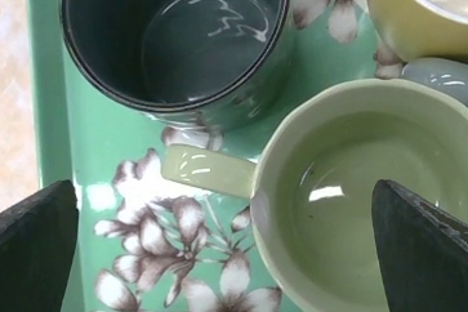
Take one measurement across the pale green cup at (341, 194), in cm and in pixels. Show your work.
Physical size ≈ 8.2 cm
Endpoints: (270, 269), (439, 92)
Apparent size = √((439 - 270)² + (269 - 92)²) = 245 px
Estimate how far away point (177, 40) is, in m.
0.287
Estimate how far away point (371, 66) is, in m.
0.281
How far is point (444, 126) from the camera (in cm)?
20.2
